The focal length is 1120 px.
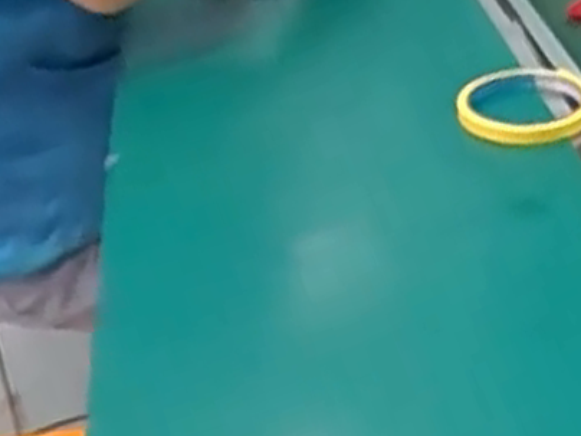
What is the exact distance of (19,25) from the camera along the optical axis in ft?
3.079

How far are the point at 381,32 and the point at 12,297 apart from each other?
0.451 m

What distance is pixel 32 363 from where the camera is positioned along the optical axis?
119.1 centimetres

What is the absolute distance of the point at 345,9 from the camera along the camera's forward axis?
3.190 feet

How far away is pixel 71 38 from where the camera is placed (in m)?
0.962

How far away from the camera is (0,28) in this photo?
94.5 cm

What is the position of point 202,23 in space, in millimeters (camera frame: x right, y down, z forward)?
(-67, -150, 889)

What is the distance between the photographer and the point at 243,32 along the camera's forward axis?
0.909 metres

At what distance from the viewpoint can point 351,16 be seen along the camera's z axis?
0.952 metres

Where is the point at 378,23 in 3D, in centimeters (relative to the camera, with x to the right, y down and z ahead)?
(7.3, -15.8, 92.5)

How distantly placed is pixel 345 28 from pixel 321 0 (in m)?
0.063

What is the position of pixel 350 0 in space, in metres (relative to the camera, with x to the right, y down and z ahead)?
(0.053, -0.187, 0.982)

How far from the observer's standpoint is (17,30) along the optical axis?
943mm

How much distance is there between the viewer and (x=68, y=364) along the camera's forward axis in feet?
3.897
